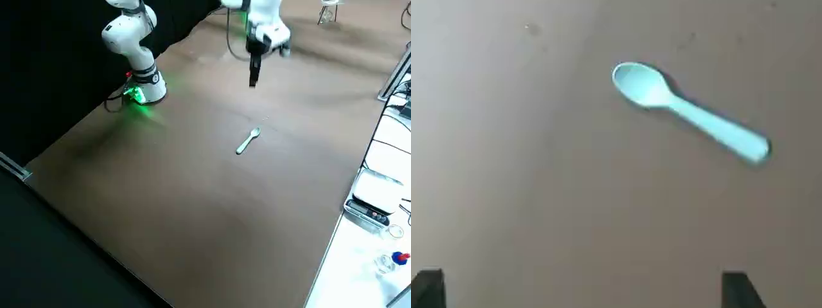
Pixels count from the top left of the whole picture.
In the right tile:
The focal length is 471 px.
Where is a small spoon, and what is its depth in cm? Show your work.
Pixel: (690, 110)
Edges: (614, 70), (769, 149)
Size in pixels = sqrt((769 - 614)^2 + (149 - 70)^2) = 174 px
True size ≈ 15.2 cm
Depth = focal length * true size / size in pixels = 471 * 15.2 / 174 = 41.1 cm
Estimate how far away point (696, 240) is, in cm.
42.9
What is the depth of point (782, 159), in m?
0.412
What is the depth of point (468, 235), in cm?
43.9
